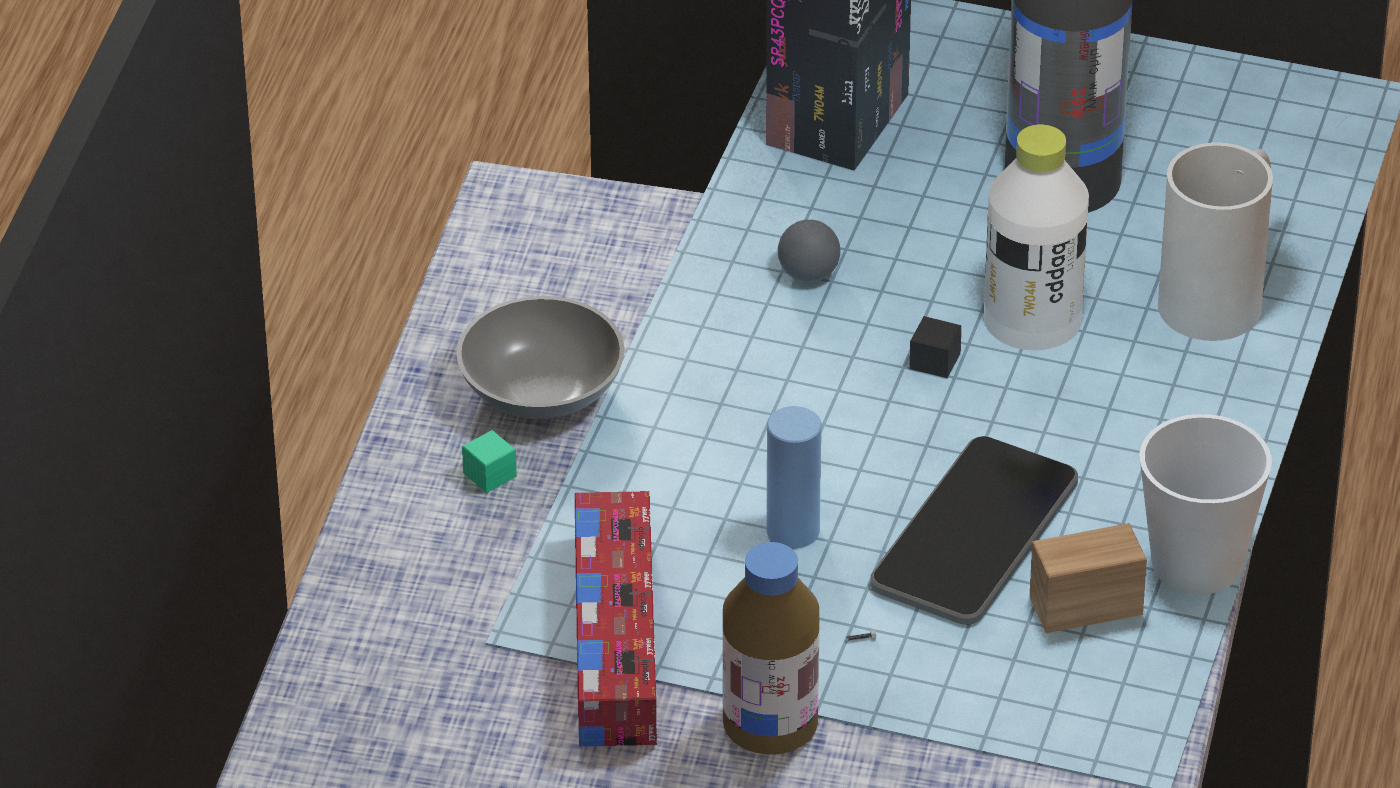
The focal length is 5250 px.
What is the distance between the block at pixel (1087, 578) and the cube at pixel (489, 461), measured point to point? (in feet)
1.2 feet.
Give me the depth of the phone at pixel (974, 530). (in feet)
10.3 feet.
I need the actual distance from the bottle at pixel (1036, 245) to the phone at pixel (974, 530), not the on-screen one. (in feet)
0.6 feet.
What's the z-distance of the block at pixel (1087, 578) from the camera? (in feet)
10.1 feet.
